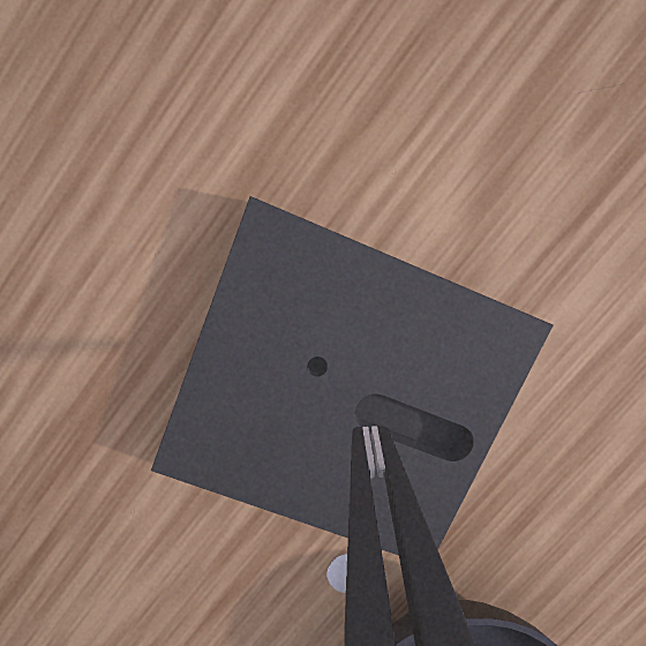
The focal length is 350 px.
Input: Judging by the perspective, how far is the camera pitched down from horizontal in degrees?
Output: About 80 deg.
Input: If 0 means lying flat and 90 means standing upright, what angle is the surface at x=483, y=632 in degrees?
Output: About 0 deg.
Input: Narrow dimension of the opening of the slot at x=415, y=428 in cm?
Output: About 1.6 cm.
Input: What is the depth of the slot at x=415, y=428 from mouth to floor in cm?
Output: About 1.0 cm.
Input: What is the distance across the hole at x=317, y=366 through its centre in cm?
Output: About 0.8 cm.
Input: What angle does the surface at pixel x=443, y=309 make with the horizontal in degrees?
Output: About 0 deg.
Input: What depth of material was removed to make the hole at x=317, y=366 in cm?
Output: About 0.5 cm.
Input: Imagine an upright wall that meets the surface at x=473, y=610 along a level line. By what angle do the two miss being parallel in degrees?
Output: About 26 deg.
